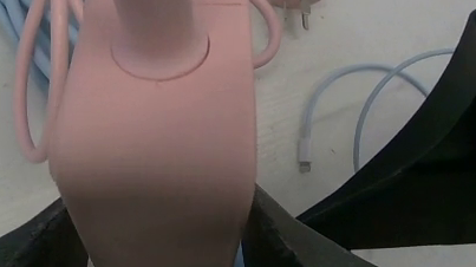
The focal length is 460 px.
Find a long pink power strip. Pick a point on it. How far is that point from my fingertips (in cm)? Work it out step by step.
Where the fingertips would meet: at (167, 191), depth: about 14.8 cm
Long pink power strip: at (147, 143), depth: about 7.3 cm
Forward = object depth - fingertip depth = 7.3 - 14.8 = -7.5 cm
Right of the fingertips: about 0.1 cm
Down from the fingertips: about -2.0 cm
Distance = sqrt(forward^2 + right^2 + down^2) = sqrt((-7.5)^2 + 0.1^2 + (-2.0)^2) = 7.8 cm
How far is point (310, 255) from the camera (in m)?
0.088
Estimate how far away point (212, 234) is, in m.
0.085
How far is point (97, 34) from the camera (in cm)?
8.3
